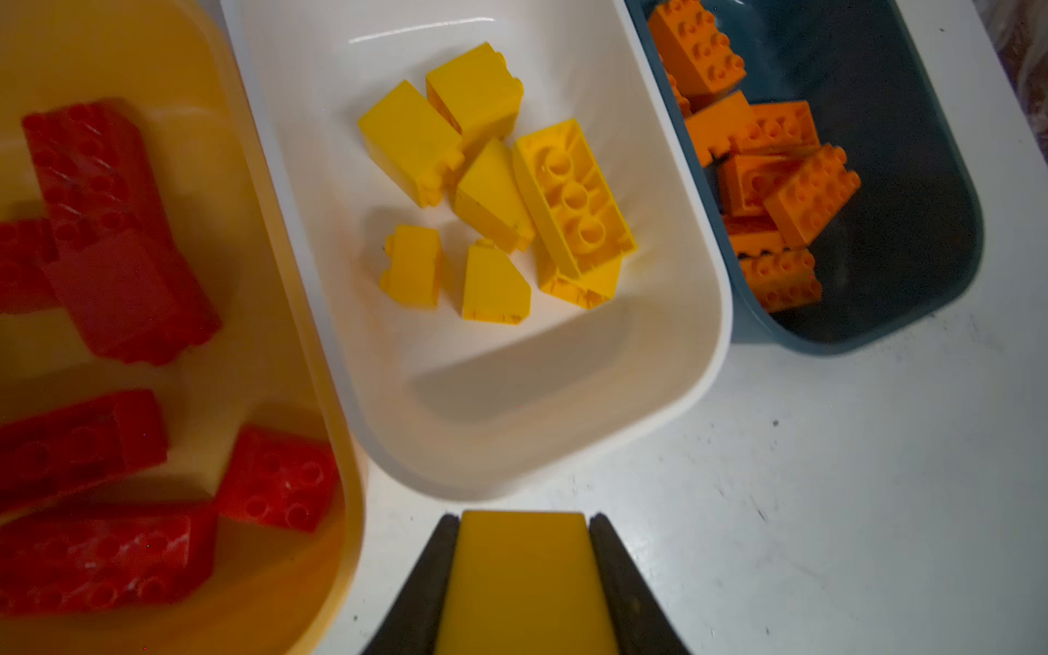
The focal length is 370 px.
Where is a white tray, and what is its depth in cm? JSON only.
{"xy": [686, 296], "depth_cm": 17.5}
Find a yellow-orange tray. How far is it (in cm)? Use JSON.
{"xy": [310, 340], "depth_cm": 12.6}
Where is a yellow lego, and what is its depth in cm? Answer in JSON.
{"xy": [525, 579], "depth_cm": 7.6}
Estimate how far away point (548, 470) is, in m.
0.135
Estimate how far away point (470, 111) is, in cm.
18.1
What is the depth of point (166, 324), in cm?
14.7
